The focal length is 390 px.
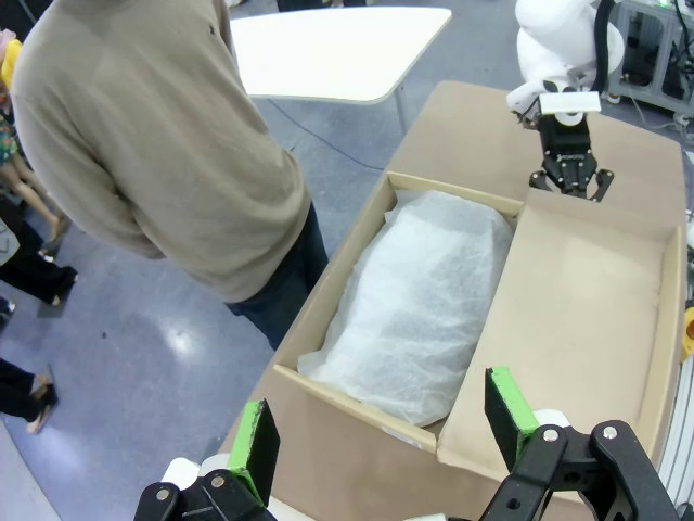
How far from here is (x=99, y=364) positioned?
188.6cm

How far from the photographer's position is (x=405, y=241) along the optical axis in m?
0.505

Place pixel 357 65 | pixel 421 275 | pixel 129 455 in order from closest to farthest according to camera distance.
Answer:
pixel 421 275 → pixel 357 65 → pixel 129 455

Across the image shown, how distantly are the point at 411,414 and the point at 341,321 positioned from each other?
0.473 feet

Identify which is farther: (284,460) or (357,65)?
(357,65)

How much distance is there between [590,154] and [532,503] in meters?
0.533

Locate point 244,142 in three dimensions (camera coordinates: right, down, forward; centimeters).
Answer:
(-16.9, -20.4, 61.3)

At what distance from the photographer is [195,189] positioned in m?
0.561

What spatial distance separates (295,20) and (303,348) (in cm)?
130.7

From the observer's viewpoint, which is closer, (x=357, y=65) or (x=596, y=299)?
(x=596, y=299)

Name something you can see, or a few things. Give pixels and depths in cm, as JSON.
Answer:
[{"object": "box", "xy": [324, 391], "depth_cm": 42.2}]

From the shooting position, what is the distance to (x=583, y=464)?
0.077m

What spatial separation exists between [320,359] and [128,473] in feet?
5.635

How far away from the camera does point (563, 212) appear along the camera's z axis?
473 mm

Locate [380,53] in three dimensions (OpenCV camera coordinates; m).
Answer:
(0.092, -0.594, 0.989)

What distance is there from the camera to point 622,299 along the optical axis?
0.410m

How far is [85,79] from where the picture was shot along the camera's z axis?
36.5 cm

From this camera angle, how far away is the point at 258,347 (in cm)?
170.4
